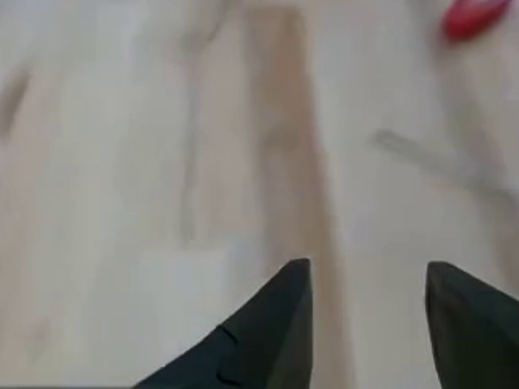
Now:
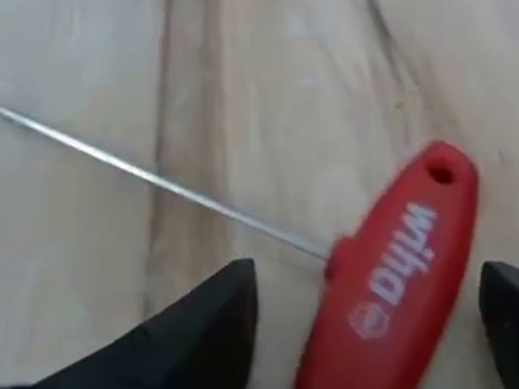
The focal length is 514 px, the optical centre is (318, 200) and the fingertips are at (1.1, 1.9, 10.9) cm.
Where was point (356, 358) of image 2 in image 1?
out of view
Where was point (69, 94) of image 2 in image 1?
[406, 127]
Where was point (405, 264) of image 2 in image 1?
out of view
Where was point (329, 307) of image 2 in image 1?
out of view
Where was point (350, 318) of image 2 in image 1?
out of view
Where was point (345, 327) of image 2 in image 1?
out of view
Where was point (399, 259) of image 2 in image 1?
out of view
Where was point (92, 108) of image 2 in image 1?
[422, 133]
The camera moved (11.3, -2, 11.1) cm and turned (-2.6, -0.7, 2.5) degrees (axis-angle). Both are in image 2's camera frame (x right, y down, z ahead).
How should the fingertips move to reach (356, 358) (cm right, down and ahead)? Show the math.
Same point in image 1: out of view, so can't triangulate
Depth ≈ 9.0 cm
Right of the camera = (x - centre x) × depth / focal length = (356 - 318) × 9.0 / 514 = 0.7 cm
Down from the camera = (y - centre y) × depth / focal length = (358 - 200) × 9.0 / 514 = 2.8 cm
Offset = (right, down, depth) - fingertips = (0.7, 2.8, 9.0) - (1.1, 1.9, 10.9) = (-0.4, 0.9, -1.9) cm
Between the fingers? yes
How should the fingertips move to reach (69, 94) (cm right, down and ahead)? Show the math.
Same point in image 1: (406, 127)
Lens distortion: small
Without the rotation = (406, 127) rotated by (2.6, 0.7, -2.5) degrees = (409, 99)
Disparity in x = 409 - 69 = 340 px
Pixels from centre = 409 - 318 = 91 px
Depth = (focal length × move right - pixels from centre × move ahead) / disparity = (514 × 11.3 - 91 × 11.1) / 340 = (5808.2 - 1010.1) / 340 = 4798.1 / 340 = 14.1 cm
Right of the camera = (x - centre x) × depth / focal length = (69 - 318) × 14.1 / 514 = -6.8 cm
Down from the camera = (y - centre y) × depth / focal length = (94 - 200) × 14.1 / 514 = -2.9 cm
Offset = (right, down, depth) - fingertips = (-6.8, -2.9, 14.1) - (1.1, 1.9, 10.9) = (-7.9, -4.8, 3.2) cm
Between the fingers? no
